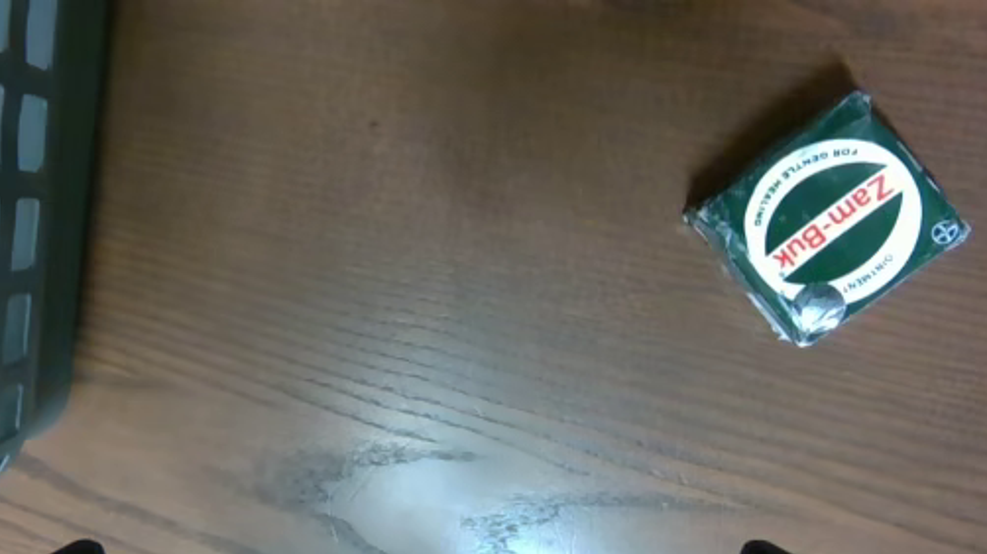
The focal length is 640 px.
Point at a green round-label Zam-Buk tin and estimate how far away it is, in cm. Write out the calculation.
Location: (834, 219)
Edge pixels: (777, 152), (880, 295)
Span in pixels = √((880 - 777)² + (295 - 152)²) = 176 px
Actual span ≈ 6.1 cm
Distance from the camera = focal length · actual span / span in pixels = 640 · 6.1 / 176 = 22.2 cm
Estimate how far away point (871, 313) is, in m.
0.24
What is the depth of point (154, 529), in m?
0.31
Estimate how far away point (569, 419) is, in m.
0.27
